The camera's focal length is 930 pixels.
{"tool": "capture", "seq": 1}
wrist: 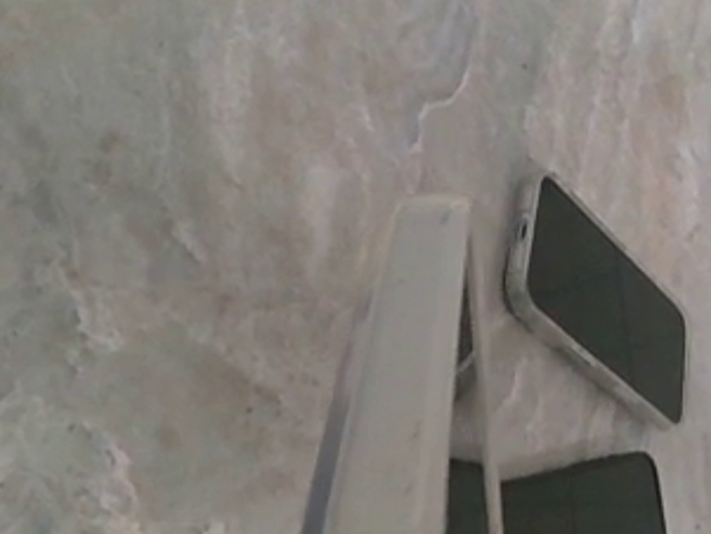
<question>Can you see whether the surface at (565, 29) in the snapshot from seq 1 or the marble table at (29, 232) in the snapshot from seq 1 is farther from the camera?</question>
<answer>the surface at (565, 29) in the snapshot from seq 1</answer>
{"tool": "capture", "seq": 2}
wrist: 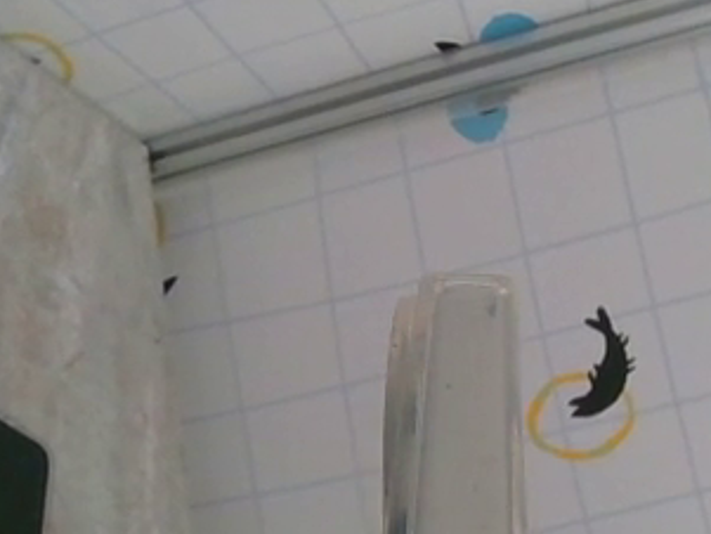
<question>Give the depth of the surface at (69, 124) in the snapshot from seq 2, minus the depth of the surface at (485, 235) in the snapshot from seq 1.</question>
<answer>26.9 centimeters</answer>
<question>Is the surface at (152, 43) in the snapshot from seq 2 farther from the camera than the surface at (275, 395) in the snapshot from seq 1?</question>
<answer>yes</answer>
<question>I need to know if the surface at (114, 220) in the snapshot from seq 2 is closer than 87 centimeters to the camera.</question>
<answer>yes</answer>
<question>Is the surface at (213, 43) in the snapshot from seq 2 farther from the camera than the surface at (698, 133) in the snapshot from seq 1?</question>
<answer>yes</answer>
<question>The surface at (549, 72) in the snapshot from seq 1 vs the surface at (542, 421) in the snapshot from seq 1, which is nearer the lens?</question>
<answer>the surface at (542, 421) in the snapshot from seq 1</answer>
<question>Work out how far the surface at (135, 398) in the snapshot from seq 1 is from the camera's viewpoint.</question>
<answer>25.6 centimeters</answer>
